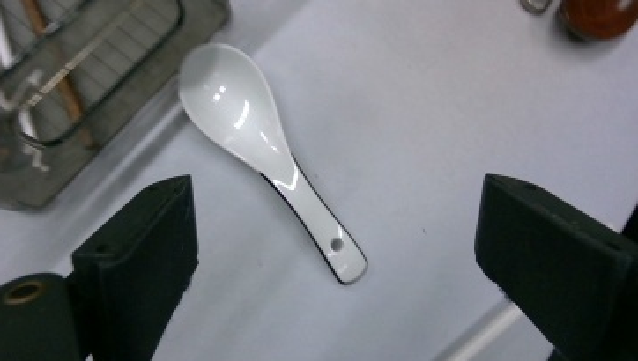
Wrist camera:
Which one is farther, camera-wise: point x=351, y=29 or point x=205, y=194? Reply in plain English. Of point x=351, y=29 and point x=205, y=194, the one sitting further away is point x=351, y=29.
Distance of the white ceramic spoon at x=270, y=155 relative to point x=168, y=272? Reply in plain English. The distance of point x=168, y=272 from the white ceramic spoon at x=270, y=155 is about 117 mm.
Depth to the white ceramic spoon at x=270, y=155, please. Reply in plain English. From the lens, the white ceramic spoon at x=270, y=155 is about 193 mm away.
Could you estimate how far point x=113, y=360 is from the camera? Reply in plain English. In camera coordinates, point x=113, y=360 has a depth of 65 mm.
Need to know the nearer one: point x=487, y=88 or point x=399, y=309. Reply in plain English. Out of point x=487, y=88 and point x=399, y=309, closest to the camera is point x=399, y=309.
